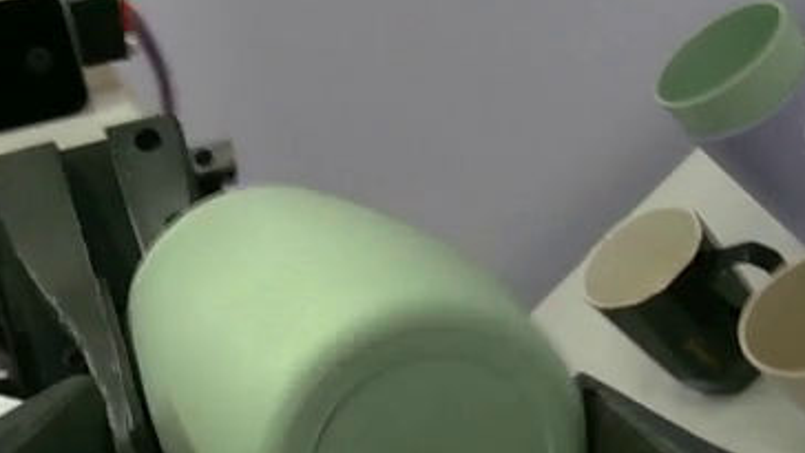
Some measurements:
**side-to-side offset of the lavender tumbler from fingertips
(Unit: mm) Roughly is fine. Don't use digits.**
two hundred thirty-three millimetres right

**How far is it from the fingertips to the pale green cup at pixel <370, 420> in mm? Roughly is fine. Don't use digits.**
thirty-four millimetres

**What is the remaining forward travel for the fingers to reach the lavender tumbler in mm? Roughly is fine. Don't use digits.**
three hundred eighteen millimetres

